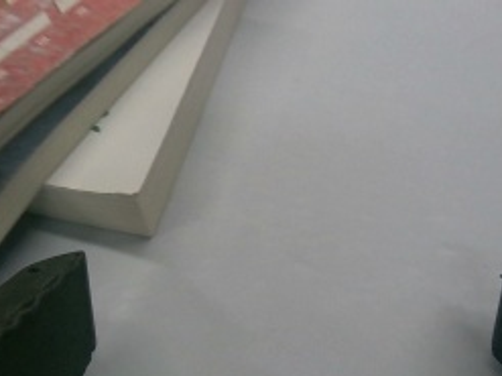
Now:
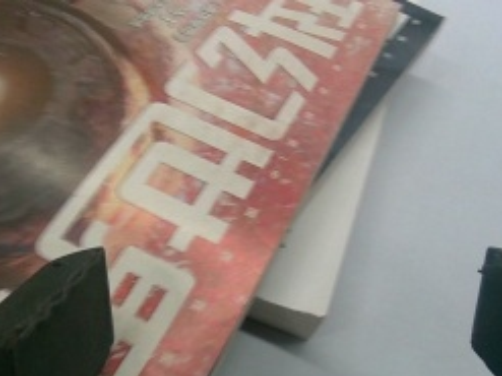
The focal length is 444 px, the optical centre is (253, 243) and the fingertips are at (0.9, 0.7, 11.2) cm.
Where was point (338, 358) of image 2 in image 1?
[187, 251]
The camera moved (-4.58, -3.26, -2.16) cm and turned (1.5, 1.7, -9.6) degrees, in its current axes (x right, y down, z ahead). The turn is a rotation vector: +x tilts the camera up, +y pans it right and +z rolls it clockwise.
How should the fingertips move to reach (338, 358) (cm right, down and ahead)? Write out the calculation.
Same point in image 1: (187, 251)
Lens distortion: small
With the camera's turn undone = (187, 251) rotated by (-1.5, -1.7, 9.6) degrees = (172, 250)
Shift in x = 172 - 338 = -166 px
Pixels from centre = 172 - 253 = -81 px
Depth = (focal length * move right - pixels from centre * move ahead) / shift = (444 * (-4.58) - (-81) * (-2.16)) / (-166) = (-2033.52 - 174.96) / (-166) = -2208.48 / (-166) = 13.3 cm
Right of the camera = (x - centre x) * depth / focal length = (338 - 253) * 13.3 / 444 = 2.5 cm
Down from the camera = (y - centre y) * depth / focal length = (358 - 243) * 13.3 / 444 = 3.4 cm
From the fingertips = (right, down, depth) - fingertips = (2.5, 3.4, 13.3) - (0.9, 0.7, 11.2) = (1.6, 2.7, 2.1) cm
Between the fingers? no
